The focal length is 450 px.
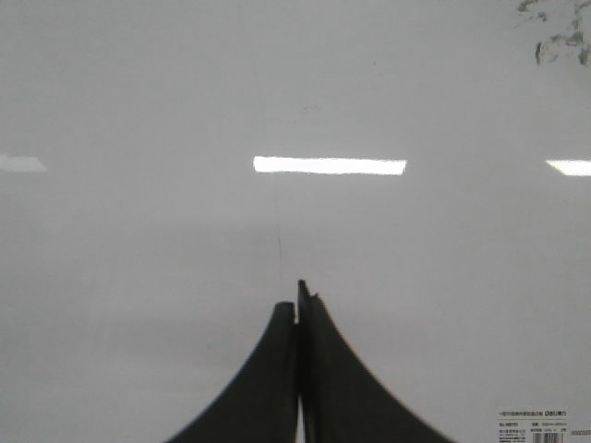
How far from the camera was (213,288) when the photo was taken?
0.306 m

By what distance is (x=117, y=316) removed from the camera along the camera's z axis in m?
0.304

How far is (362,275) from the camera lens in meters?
0.300

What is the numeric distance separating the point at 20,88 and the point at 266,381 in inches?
12.87

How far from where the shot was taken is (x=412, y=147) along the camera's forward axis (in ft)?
1.005

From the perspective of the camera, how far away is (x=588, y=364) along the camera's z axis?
29.3 cm

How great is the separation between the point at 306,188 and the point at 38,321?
19.7cm

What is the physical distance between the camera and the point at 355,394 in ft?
0.238

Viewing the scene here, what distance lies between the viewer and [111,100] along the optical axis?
317 millimetres

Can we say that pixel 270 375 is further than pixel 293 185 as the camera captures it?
No

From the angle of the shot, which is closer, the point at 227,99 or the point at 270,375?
the point at 270,375

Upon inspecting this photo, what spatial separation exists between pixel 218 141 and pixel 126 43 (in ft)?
0.308

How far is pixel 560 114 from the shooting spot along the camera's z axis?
0.309 meters

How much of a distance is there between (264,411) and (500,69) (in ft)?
1.015

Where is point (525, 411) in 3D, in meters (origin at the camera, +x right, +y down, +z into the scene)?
(0.148, 0.127, 0.292)

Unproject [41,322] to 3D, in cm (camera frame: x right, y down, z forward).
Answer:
(-16.5, 7.3, 30.1)

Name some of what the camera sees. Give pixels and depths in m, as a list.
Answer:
- small printed label (545,427): 0.290 m

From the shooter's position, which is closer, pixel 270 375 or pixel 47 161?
pixel 270 375
